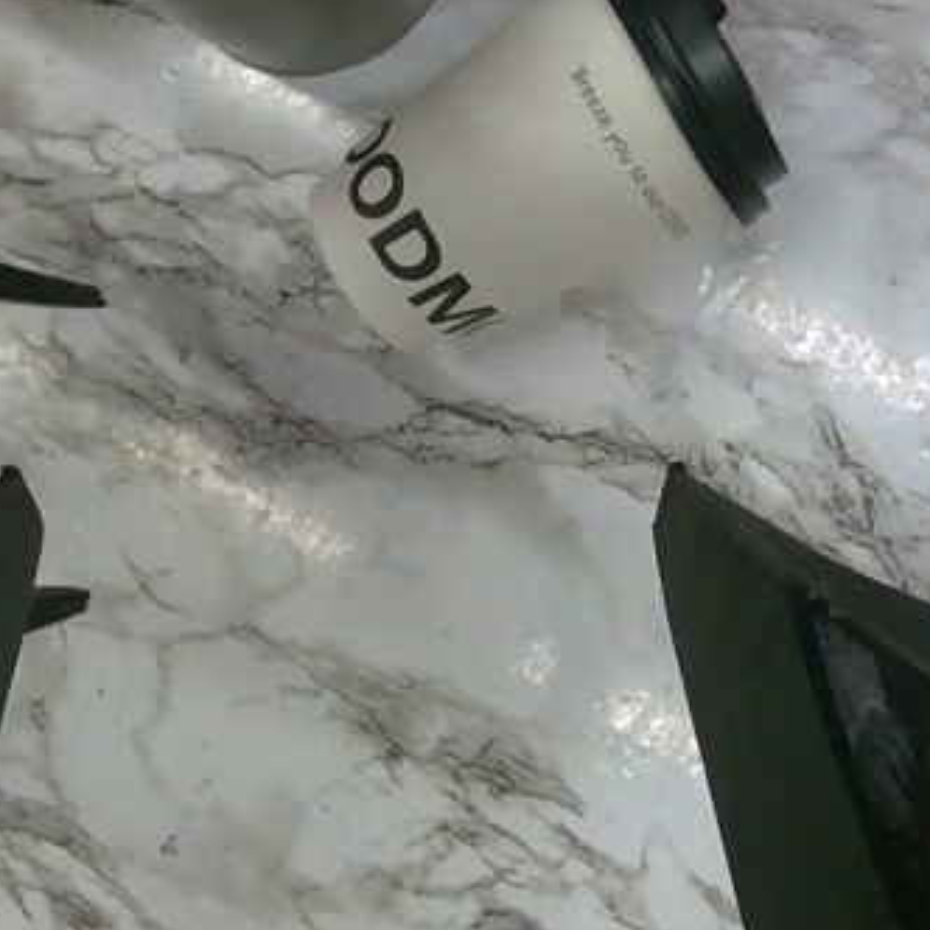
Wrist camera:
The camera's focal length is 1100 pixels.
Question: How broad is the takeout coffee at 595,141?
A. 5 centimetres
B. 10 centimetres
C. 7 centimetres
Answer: C

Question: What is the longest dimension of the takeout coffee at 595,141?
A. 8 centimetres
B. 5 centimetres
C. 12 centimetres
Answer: C

